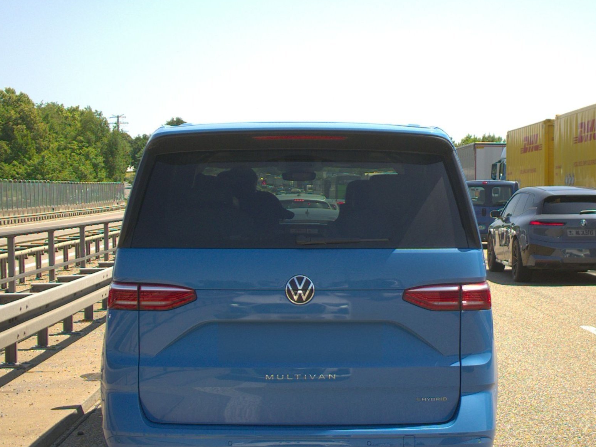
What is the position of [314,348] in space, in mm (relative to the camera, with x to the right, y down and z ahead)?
(73, 550, 5846)

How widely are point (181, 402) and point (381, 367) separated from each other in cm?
90

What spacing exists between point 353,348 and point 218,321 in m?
0.60

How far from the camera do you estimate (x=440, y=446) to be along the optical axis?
18.8ft

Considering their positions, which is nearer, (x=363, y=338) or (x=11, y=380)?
(x=363, y=338)

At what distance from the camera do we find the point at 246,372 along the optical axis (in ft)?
19.2

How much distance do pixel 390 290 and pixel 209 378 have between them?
2.92 feet

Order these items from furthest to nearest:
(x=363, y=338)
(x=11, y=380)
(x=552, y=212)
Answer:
(x=552, y=212)
(x=11, y=380)
(x=363, y=338)

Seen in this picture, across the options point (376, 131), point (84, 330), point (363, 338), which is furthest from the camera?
point (84, 330)

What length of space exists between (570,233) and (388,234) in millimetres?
16811

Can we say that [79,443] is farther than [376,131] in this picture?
Yes

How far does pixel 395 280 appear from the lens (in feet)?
19.1

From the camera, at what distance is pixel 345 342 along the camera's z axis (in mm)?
5917

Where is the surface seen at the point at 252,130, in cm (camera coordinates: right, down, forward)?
(-22, -45, 641)

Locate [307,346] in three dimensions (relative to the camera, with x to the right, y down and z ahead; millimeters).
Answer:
(43, 548, 5908)

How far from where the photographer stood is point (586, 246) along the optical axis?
73.3 ft

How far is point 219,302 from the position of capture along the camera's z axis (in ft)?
19.1

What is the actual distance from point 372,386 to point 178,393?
856 mm

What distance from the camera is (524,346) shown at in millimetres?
13546

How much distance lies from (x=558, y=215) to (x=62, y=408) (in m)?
14.9

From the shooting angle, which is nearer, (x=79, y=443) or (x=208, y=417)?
(x=208, y=417)

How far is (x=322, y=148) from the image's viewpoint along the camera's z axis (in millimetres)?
5912

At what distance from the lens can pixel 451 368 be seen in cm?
582
